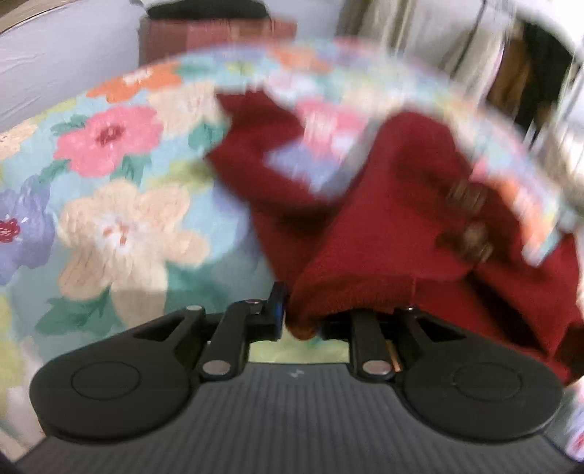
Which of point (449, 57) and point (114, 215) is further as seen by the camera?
point (449, 57)

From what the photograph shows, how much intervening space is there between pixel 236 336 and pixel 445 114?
0.700 metres

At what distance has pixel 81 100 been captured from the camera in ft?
1.063

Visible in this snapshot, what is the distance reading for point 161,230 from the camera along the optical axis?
22.7cm

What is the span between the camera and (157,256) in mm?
203

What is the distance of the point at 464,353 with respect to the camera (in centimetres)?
6.1

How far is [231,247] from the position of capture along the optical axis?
23.2cm

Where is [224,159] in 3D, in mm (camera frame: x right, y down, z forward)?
(-69, -70, 260)

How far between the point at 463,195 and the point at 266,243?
0.220 meters

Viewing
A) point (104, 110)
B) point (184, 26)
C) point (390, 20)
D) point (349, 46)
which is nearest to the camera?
point (104, 110)

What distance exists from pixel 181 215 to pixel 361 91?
1.457 feet

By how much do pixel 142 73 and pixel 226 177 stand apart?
35.5 cm

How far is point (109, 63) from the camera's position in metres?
0.574

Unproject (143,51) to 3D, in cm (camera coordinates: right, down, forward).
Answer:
(-46.3, -55.2, 61.9)

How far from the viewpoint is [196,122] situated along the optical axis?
332mm

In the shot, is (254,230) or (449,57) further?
(449,57)

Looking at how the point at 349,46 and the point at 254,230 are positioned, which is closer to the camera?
the point at 254,230

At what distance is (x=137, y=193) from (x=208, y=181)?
7.7 centimetres

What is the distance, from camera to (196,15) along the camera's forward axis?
18.52 inches

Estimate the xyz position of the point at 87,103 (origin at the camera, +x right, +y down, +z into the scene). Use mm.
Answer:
(-342, -211, 323)

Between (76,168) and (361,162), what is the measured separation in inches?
13.93

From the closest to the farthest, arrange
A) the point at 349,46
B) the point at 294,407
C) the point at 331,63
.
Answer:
the point at 294,407 < the point at 331,63 < the point at 349,46

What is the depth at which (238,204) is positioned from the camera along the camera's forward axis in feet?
0.859
